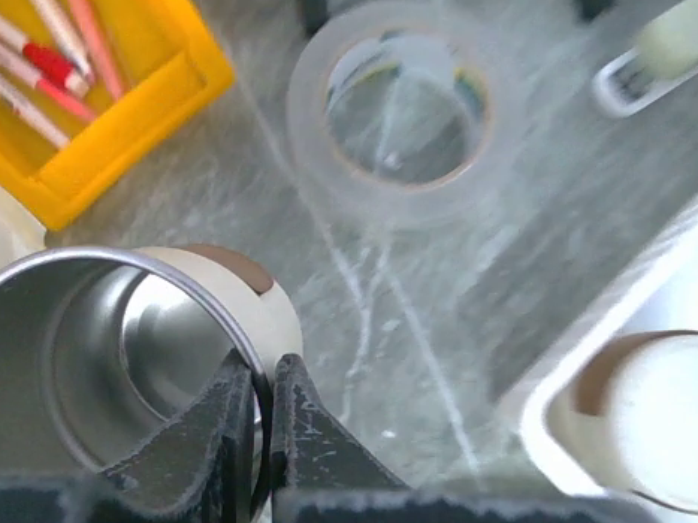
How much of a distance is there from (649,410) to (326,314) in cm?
15.3

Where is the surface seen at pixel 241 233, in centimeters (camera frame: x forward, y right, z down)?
(33.8, -5.7, -1.4)

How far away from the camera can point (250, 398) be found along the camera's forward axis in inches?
4.44

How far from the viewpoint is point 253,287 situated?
0.532 feet

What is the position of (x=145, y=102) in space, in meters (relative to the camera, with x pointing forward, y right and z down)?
(0.302, -0.097, -0.075)

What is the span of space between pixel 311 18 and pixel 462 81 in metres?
0.09

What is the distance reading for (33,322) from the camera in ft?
0.50

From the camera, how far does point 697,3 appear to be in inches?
12.47

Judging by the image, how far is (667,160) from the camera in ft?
1.17

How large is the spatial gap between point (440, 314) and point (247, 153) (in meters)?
0.13

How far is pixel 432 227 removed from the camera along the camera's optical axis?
1.127 ft

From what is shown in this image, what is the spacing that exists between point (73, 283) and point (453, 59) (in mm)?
228

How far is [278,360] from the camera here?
135 mm

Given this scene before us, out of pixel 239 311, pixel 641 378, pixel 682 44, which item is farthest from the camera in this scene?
pixel 682 44

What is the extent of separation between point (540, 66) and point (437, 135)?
0.07m

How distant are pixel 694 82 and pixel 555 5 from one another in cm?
8.5

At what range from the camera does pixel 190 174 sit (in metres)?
0.34

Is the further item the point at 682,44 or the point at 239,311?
the point at 682,44

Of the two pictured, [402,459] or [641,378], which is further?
[402,459]

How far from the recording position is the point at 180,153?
34.4cm

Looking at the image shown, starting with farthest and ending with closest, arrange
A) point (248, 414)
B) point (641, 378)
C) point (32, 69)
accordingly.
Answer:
1. point (32, 69)
2. point (641, 378)
3. point (248, 414)

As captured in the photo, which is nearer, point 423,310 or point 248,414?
point 248,414

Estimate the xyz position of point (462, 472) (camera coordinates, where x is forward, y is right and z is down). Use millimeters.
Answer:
(321, 56, 105)
